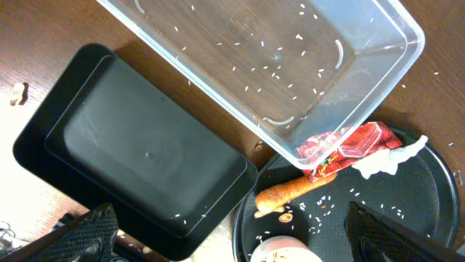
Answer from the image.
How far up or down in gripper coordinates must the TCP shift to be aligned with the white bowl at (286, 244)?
9.2 in down
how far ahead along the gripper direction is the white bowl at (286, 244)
6.7 in
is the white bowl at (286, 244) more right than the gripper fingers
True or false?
true
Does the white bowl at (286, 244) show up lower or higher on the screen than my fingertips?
lower
